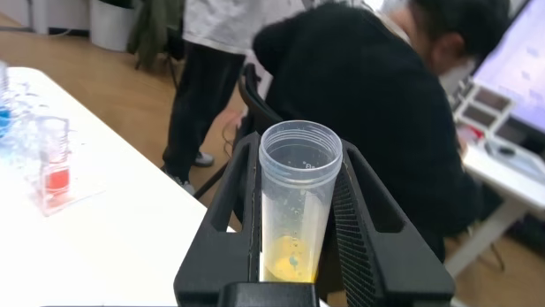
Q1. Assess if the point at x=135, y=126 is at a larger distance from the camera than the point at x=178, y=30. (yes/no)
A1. no

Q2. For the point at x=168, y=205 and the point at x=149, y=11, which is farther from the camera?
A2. the point at x=149, y=11

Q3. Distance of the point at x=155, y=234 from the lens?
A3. approx. 38.2 cm

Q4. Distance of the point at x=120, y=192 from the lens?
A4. approx. 42.2 cm

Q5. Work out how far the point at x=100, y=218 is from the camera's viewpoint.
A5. approx. 37.2 cm

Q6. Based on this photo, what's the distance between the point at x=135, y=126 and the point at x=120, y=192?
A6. approx. 157.5 cm

